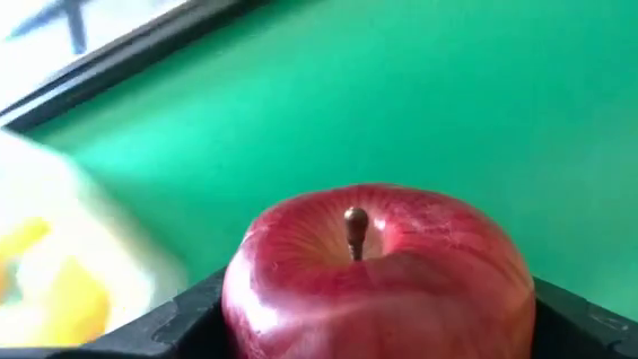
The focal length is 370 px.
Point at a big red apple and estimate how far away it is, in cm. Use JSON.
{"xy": [394, 326], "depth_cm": 6.0}
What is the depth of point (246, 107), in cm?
23.7
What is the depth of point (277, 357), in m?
0.06
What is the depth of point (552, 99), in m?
0.19
